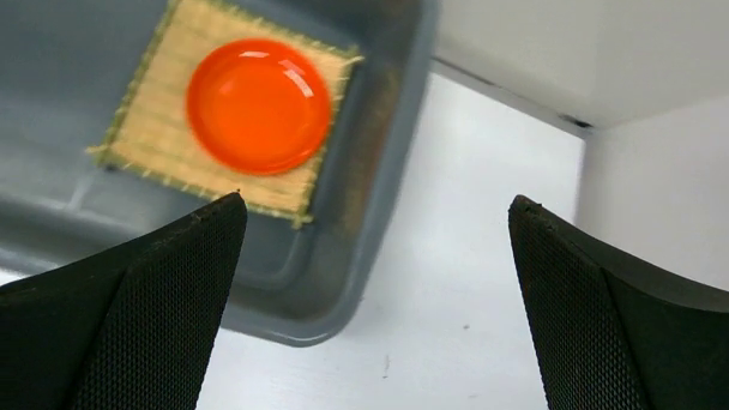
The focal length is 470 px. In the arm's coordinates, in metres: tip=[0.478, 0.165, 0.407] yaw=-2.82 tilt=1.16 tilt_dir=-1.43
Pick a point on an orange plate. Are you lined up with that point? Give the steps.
Orange plate: pixel (257, 97)
Where the gripper would land if lowered vertically: (255, 247)
Error right in the picture ≈ -0.011 m
Error up in the picture ≈ 0.160 m
Picture right, in the arm's axes = (cos(yaw), sin(yaw)) = (cos(-2.82), sin(-2.82)) = (-0.949, -0.316)
Picture up, in the arm's axes = (-sin(yaw), cos(yaw)) = (0.316, -0.949)
Move = error right × picture right + error up × picture up = -0.011 × (-0.949, -0.316) + 0.160 × (0.316, -0.949) = (0.061, -0.148) m
New position = tip + move = (0.478, 0.165) + (0.061, -0.148) = (0.539, 0.017) m
Distance to move = √(0.061² + (-0.148)²) = 0.160 m
Lined up (within 0.02 m)? 0.160 ≥ 0.02, so no
